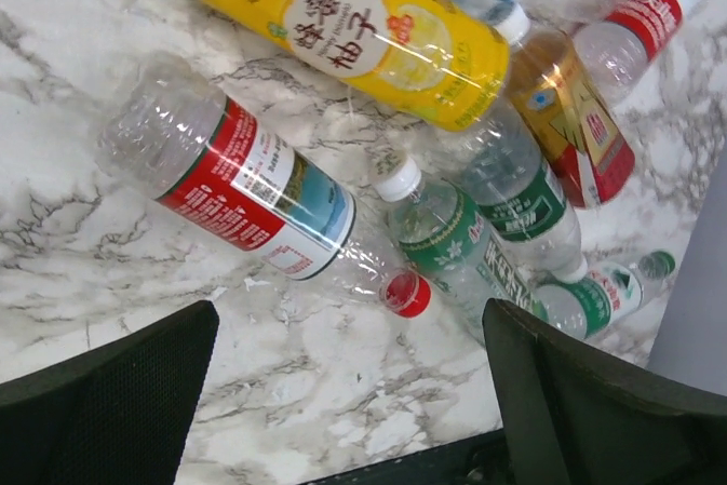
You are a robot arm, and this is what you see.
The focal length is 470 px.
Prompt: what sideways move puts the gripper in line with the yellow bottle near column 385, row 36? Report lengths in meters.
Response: 0.016 meters to the right

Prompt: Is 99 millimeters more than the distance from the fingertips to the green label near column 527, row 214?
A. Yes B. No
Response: B. No

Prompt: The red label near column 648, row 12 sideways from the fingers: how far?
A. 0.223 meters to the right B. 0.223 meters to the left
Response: A. 0.223 meters to the right

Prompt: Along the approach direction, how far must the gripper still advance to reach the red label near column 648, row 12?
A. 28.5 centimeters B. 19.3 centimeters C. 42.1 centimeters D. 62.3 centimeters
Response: A. 28.5 centimeters

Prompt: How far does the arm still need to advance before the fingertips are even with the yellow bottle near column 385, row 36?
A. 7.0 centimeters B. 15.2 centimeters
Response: B. 15.2 centimeters

